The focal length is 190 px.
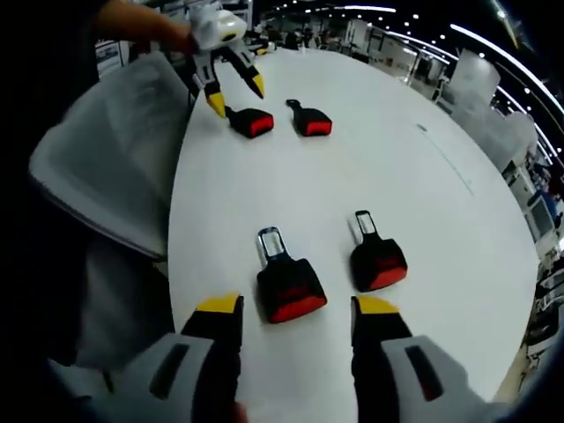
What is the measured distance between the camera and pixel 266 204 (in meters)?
0.205

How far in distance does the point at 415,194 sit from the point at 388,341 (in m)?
0.257

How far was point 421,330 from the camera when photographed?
0.441 ft

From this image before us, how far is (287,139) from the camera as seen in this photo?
0.901 ft

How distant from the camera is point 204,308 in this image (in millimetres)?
83

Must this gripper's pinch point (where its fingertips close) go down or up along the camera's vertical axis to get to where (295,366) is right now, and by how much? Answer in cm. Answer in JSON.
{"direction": "down", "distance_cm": 6.5}

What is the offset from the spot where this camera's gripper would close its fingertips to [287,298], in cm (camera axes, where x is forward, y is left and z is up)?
(0.4, 0.4, 0.0)

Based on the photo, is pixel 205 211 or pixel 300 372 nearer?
pixel 300 372

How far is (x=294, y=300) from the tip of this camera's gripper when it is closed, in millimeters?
5

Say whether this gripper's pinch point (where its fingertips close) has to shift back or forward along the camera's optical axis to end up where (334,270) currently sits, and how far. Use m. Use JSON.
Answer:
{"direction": "forward", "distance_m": 0.045}

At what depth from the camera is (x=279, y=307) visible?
0.417ft

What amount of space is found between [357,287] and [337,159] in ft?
0.584

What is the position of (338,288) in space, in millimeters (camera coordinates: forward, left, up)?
(160, -48, -68)

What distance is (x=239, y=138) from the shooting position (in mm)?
269

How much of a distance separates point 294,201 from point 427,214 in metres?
0.199

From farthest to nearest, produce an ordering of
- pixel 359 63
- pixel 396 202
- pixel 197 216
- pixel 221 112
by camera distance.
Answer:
pixel 359 63 → pixel 221 112 → pixel 396 202 → pixel 197 216

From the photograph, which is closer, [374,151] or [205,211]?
[205,211]

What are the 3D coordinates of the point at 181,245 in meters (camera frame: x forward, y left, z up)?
(0.169, 0.109, -0.030)

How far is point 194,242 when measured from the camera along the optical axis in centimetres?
17.3

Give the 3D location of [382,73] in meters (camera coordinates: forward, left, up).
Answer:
(0.852, -0.630, 0.952)

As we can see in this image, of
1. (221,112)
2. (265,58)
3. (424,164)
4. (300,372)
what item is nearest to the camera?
(300,372)

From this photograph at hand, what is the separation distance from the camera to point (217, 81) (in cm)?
22.2

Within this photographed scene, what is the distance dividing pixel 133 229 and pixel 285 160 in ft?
0.684

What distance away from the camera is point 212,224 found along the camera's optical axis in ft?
0.611

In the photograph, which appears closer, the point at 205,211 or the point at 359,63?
the point at 205,211

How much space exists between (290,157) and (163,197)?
0.187 metres

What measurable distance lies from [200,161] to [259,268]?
174 mm
